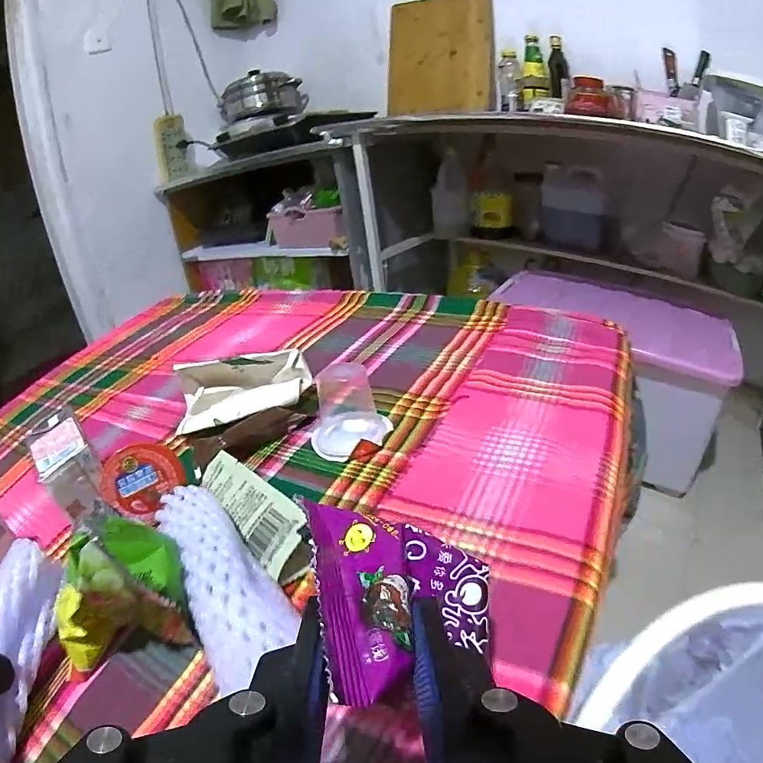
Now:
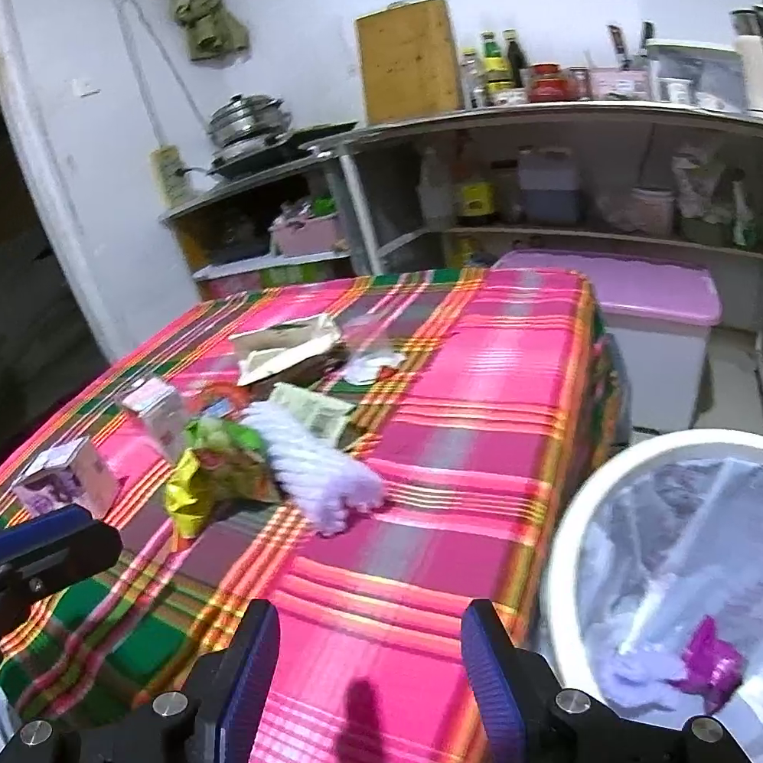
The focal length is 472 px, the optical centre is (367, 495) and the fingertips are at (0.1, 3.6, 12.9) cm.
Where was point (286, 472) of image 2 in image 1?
[204, 620]
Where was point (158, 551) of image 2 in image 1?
[52, 675]
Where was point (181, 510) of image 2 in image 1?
[72, 640]
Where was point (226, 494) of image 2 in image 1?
[129, 622]
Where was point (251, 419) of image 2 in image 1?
[171, 516]
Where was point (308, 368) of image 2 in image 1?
[265, 423]
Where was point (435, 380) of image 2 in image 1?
[430, 474]
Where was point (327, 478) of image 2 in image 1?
[254, 647]
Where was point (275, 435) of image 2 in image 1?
[198, 553]
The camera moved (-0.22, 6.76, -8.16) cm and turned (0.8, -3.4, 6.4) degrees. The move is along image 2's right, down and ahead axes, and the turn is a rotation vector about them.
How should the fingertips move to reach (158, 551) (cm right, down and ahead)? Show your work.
Same point in image 1: (52, 675)
Lens distortion: too large to triangulate
Estimated depth ≈ 25.9 cm
Right of the camera ≈ -12.3 cm
Down from the camera ≈ 3.3 cm
From the fingertips = (right, down, depth) − fingertips = (-12.3, 3.3, 25.9) − (0.1, 3.6, 12.9) = (-12.4, -0.3, 13.0) cm
If I closed now, would that point be between the fingertips? no
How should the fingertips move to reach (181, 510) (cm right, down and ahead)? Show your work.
Same point in image 1: (72, 640)
Lens distortion: too large to triangulate
Estimated depth ≈ 25.0 cm
Right of the camera ≈ -10.4 cm
Down from the camera ≈ 0.9 cm
From the fingertips = (right, down, depth) − fingertips = (-10.4, 0.9, 25.0) − (0.1, 3.6, 12.9) = (-10.5, -2.7, 12.1) cm
If I closed now, would that point be between the fingertips? no
